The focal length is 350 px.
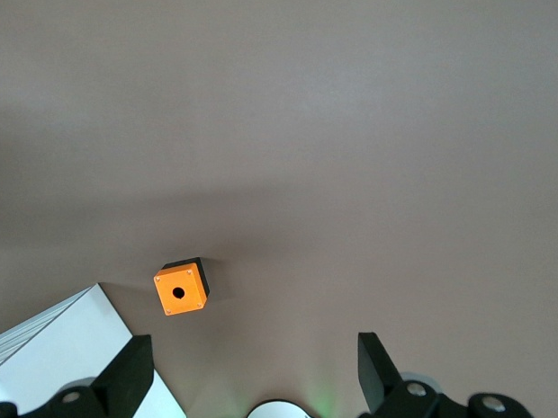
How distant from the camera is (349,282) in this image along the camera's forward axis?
2.216ft

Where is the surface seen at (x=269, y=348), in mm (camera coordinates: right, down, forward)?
(-19, 286, 710)

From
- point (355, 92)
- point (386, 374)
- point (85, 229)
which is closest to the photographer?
point (386, 374)

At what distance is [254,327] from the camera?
2.296ft

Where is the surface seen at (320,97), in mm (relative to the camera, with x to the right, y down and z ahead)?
(72, -192, 602)

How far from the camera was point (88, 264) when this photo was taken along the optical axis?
0.67 metres

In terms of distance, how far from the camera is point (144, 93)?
60.3 centimetres

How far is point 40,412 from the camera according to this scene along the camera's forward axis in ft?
0.34

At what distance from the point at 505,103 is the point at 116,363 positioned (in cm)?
69.8

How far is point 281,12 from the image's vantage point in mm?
573

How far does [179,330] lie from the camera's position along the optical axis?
70.3cm

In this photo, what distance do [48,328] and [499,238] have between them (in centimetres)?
78.5

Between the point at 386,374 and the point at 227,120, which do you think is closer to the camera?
the point at 386,374

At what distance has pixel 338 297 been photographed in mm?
683

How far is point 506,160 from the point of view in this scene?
2.037 feet

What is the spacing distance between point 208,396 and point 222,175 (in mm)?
478

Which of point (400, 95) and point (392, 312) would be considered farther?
point (392, 312)

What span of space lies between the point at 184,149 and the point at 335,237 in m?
0.32

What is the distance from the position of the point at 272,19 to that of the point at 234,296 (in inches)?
19.85

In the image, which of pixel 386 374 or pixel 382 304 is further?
pixel 382 304

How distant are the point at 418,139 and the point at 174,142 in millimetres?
433

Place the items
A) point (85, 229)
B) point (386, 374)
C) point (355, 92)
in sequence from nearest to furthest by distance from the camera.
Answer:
point (386, 374) < point (355, 92) < point (85, 229)

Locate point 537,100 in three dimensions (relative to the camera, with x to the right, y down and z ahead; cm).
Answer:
(44.7, -18.8, 59.8)
